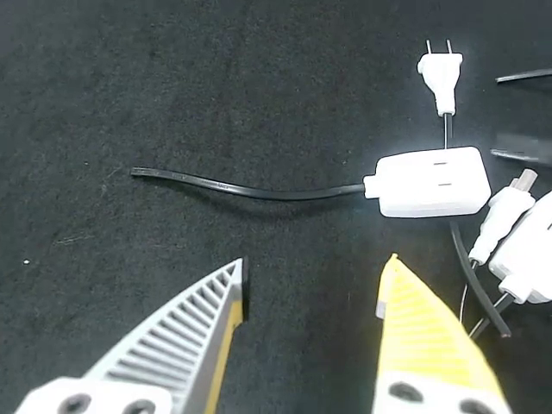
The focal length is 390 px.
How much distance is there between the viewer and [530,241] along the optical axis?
181mm

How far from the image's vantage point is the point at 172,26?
264 mm

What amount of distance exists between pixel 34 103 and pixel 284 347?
20.5 cm

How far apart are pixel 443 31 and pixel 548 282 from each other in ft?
0.56

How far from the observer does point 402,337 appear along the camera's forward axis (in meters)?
0.10

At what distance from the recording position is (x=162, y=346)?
0.09m

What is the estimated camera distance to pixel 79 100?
0.790 feet

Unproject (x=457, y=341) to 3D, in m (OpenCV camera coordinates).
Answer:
(0.045, 0.033, 0.093)

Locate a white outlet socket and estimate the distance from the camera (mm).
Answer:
(428, 183), 192 mm

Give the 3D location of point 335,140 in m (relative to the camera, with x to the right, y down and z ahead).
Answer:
(0.039, -0.036, 0.227)

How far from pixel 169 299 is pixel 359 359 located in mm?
94

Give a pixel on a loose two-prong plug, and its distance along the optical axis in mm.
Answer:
(441, 72), 233 mm

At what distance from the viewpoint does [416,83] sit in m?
0.24

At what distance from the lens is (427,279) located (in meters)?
0.19

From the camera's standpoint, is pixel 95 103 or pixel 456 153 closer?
pixel 456 153

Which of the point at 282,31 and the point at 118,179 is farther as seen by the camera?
the point at 282,31

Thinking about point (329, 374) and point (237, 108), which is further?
point (237, 108)

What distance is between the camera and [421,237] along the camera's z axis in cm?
20.2

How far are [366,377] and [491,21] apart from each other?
0.24 meters
